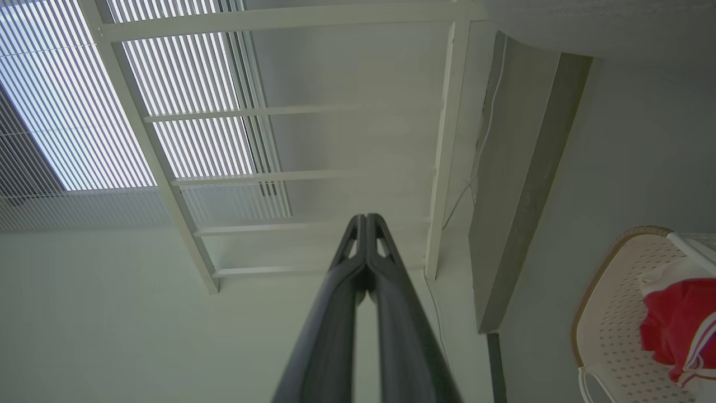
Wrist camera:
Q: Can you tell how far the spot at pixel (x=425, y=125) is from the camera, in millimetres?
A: About 1009 millimetres.
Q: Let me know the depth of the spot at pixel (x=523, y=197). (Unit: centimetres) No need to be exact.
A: About 72 centimetres.
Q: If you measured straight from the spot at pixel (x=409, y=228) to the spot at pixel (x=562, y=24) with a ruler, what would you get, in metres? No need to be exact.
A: About 0.91 metres.
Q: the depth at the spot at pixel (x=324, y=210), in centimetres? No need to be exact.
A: About 115 centimetres.
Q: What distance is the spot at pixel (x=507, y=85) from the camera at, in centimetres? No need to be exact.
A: About 76 centimetres.
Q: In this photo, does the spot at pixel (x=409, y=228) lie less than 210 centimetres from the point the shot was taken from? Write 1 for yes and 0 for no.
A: 1
